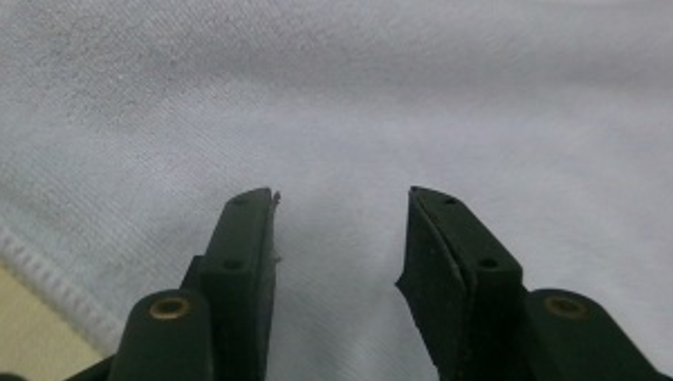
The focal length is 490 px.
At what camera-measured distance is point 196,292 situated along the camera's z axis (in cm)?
6.8

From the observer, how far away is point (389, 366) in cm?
9.9

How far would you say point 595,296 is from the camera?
0.444ft

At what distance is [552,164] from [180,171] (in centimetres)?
11.6

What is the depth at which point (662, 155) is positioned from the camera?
0.574 feet

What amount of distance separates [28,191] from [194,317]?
0.165ft

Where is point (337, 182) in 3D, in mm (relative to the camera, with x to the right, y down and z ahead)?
(0, -2, 122)

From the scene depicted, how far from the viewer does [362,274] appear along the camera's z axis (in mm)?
107

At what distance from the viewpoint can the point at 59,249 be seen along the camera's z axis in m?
0.086

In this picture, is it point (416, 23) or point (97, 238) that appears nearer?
point (97, 238)

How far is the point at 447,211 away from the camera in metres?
0.091

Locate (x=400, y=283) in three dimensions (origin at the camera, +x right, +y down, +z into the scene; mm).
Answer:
(13, 20, 105)

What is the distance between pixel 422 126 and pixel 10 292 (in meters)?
0.114

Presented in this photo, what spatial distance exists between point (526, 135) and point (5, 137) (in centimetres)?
14.6

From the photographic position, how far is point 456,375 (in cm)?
7.7

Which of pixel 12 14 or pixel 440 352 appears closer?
pixel 440 352

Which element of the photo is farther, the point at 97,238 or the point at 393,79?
the point at 393,79

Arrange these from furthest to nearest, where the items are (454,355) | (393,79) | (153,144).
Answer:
(393,79), (153,144), (454,355)

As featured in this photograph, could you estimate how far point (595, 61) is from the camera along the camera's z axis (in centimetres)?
17.5

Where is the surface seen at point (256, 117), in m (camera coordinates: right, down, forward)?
(-0.021, -0.019, 0.127)

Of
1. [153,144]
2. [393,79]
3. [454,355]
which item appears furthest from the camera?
[393,79]

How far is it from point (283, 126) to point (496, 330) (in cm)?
7.6

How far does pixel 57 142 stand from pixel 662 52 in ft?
0.650
